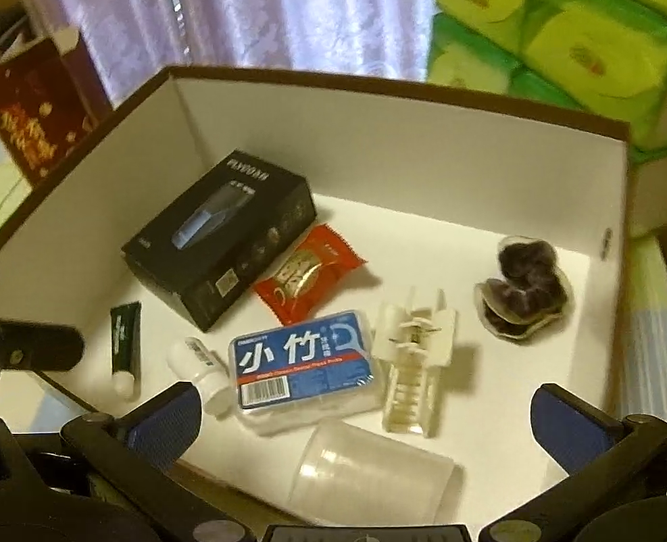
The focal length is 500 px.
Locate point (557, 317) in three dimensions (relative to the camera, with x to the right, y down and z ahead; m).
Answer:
(0.131, 0.027, 0.275)

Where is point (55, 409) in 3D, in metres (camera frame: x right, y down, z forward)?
(-0.196, 0.097, 0.306)

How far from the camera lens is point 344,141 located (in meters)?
0.334

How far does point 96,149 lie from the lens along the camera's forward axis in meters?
0.315

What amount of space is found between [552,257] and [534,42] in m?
0.153

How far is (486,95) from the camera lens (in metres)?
0.264

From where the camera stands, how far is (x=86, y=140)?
12.05 inches

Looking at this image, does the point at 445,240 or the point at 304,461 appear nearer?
the point at 304,461

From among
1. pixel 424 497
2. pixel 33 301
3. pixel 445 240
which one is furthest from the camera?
pixel 445 240

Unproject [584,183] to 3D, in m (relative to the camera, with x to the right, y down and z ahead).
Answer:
(0.148, -0.052, 0.270)

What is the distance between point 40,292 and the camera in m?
0.296

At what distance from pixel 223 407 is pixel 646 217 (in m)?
0.302

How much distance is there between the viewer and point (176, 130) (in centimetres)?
38.0

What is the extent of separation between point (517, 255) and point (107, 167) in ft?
0.923

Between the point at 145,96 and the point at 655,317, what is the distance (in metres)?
0.390

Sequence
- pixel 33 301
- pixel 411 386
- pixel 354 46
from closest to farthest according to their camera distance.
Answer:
pixel 411 386 < pixel 33 301 < pixel 354 46

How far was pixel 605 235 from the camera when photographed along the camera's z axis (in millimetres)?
258

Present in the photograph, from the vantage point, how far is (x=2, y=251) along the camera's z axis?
263mm

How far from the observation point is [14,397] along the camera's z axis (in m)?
0.316

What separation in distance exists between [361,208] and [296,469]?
19.7 cm

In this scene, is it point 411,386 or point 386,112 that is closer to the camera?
point 411,386

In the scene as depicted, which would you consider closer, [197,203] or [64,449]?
[64,449]

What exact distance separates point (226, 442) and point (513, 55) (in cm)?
32.7
